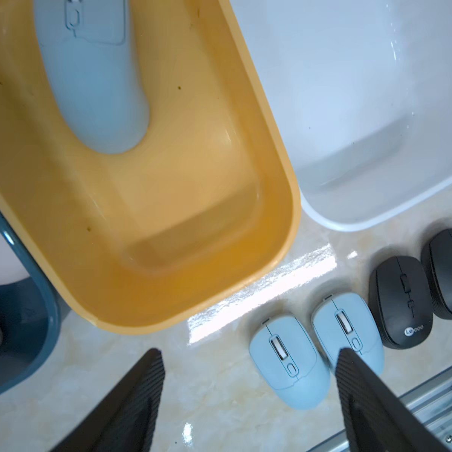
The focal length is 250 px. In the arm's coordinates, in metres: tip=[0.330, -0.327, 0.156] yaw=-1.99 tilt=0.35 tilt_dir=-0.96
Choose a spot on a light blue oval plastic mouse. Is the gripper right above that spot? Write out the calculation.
Light blue oval plastic mouse: pixel (83, 30)
Spot straight below the gripper: (230, 275)
Error right in the image ≈ -0.086 m
Error up in the image ≈ 0.148 m
Image right, in the arm's axes = (cos(yaw), sin(yaw)) = (cos(-1.99), sin(-1.99)) = (-0.407, -0.913)
Image up, in the arm's axes = (-sin(yaw), cos(yaw)) = (0.913, -0.407)
Move = error right · image right + error up · image up = -0.086 · (-0.407, -0.913) + 0.148 · (0.913, -0.407) = (0.170, 0.018) m
New position = tip + move = (0.330, -0.327) + (0.170, 0.018) = (0.500, -0.309) m
Distance to move = √(0.170² + 0.018²) = 0.171 m
Lined up (within 0.02 m)? 0.171 ≥ 0.02, so no
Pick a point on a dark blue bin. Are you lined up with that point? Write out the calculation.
Dark blue bin: pixel (25, 308)
Spot straight below the gripper: (230, 275)
Error right in the image ≈ -0.169 m
Error up in the image ≈ -0.037 m
Image right, in the arm's axes = (cos(yaw), sin(yaw)) = (cos(-1.99), sin(-1.99)) = (-0.407, -0.913)
Image up, in the arm's axes = (-sin(yaw), cos(yaw)) = (0.913, -0.407)
Move = error right · image right + error up · image up = -0.169 · (-0.407, -0.913) + (-0.037) · (0.913, -0.407) = (0.035, 0.169) m
New position = tip + move = (0.330, -0.327) + (0.035, 0.169) = (0.365, -0.158) m
Distance to move = √(0.035² + 0.169²) = 0.173 m
Lined up (within 0.02 m)? 0.173 ≥ 0.02, so no
